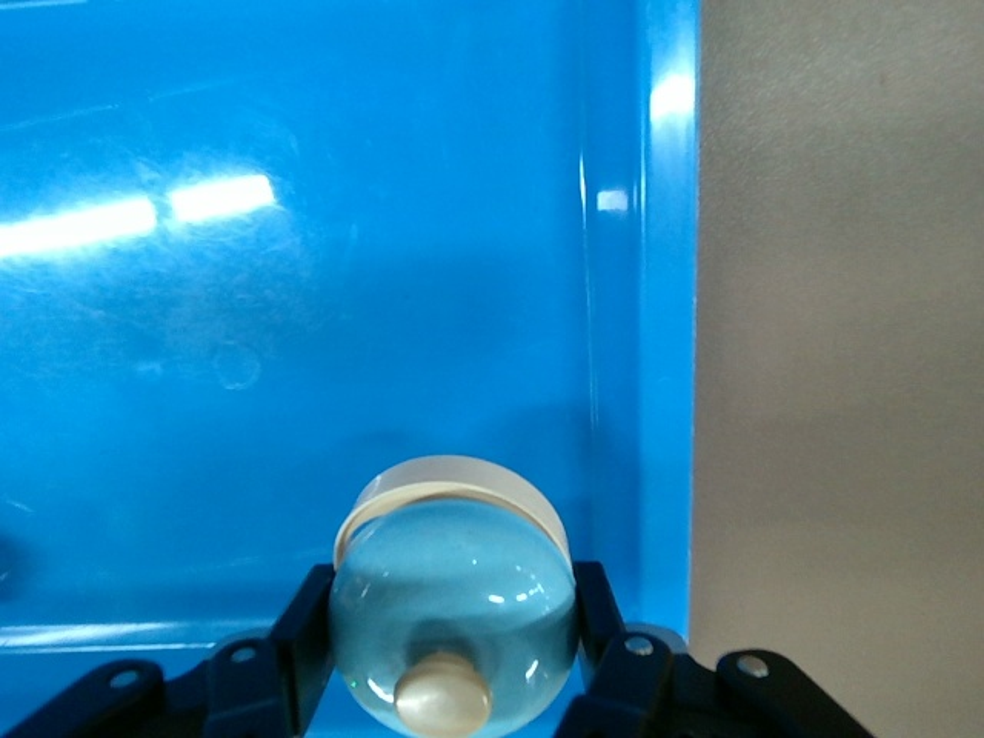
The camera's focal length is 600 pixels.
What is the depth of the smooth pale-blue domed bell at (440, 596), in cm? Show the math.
Physical span: about 5.4 cm
Edges: (329, 596), (575, 596)
Span in the image = 575 - 329 = 246 px
Depth = focal length * physical span / span in the image = 600 * 5.4 / 246 = 13.2 cm
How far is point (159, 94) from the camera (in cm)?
17.1
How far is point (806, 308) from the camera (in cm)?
18.3
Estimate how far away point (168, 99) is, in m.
0.172
